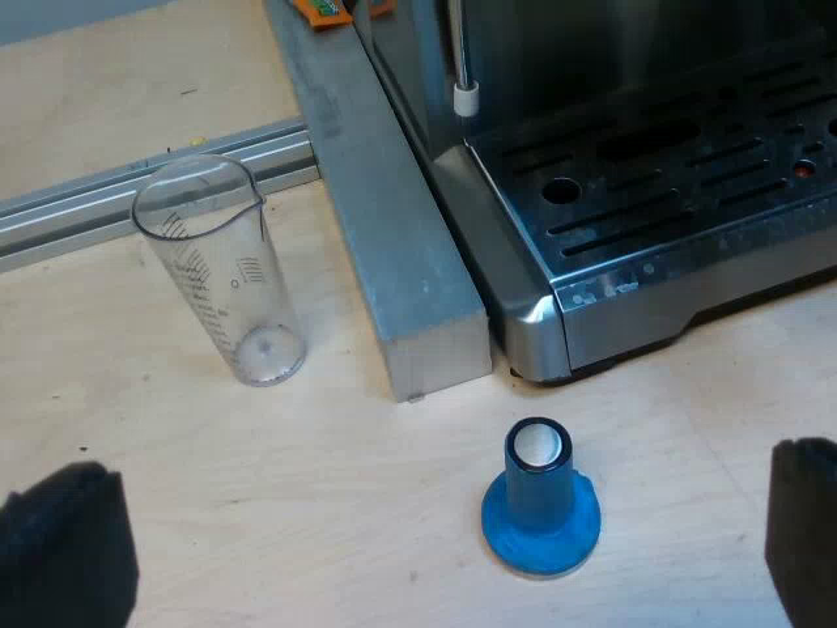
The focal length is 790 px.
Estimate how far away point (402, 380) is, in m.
0.380
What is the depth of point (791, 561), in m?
0.114
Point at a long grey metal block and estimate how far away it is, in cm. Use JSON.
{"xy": [423, 300], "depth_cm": 36.7}
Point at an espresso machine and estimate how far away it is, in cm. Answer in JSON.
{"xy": [625, 156], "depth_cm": 40.6}
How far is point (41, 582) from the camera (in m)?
0.095
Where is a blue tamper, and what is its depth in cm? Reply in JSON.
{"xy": [542, 516], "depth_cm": 31.1}
